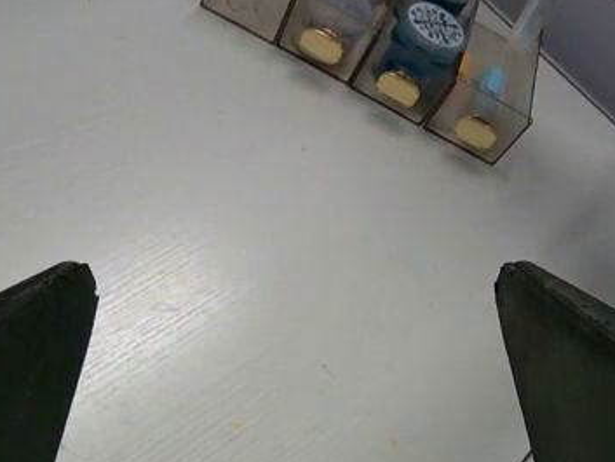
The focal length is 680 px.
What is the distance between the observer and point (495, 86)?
69.6cm

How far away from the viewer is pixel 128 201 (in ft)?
1.561

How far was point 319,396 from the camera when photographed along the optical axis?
1.470 feet

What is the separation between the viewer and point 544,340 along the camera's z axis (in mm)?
123

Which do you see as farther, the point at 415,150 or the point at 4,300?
the point at 415,150

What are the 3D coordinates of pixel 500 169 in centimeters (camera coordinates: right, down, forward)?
(18.6, -5.9, 64.8)

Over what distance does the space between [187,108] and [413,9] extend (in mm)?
232

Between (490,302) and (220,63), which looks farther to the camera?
(220,63)

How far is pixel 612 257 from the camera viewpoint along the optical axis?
0.637 m

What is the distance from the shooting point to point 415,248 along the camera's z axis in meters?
0.551

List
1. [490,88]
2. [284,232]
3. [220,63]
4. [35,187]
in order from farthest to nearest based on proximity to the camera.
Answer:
[490,88], [220,63], [284,232], [35,187]

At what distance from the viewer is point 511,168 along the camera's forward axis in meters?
0.656

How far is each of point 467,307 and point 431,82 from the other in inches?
8.16

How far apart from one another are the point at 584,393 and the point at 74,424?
1.106 ft

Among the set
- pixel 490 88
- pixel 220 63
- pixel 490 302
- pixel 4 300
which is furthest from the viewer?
pixel 490 88

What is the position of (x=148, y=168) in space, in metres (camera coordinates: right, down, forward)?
(-0.115, -0.046, 0.497)

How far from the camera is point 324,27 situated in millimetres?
600

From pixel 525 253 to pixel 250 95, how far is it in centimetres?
27.7

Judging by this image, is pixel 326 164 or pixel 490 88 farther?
pixel 490 88

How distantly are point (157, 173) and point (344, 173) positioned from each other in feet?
0.514

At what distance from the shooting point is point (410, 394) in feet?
1.553

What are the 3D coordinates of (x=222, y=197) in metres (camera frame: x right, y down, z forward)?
(-0.063, -0.025, 0.508)

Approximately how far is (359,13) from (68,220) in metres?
0.323
